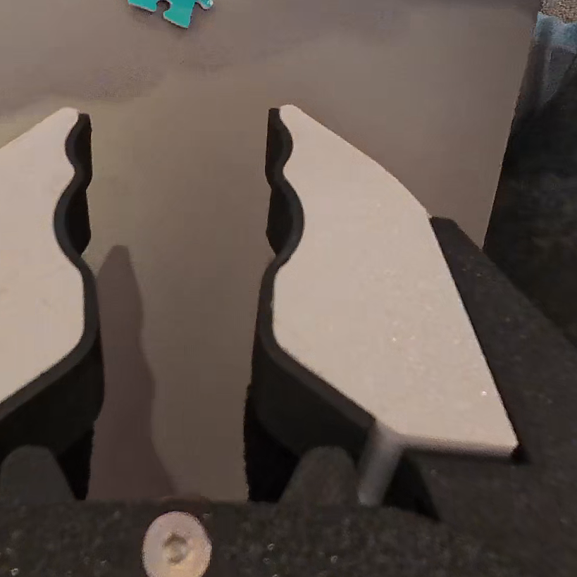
Camera distance of the surface at x=342, y=115? [inches] Number only.
8.4
How far does the surface at x=511, y=242 sit from the surface at x=192, y=111? [inches] Number only.
7.4
The surface at x=192, y=111 is how far from the camera? [inches] Number only.
7.6
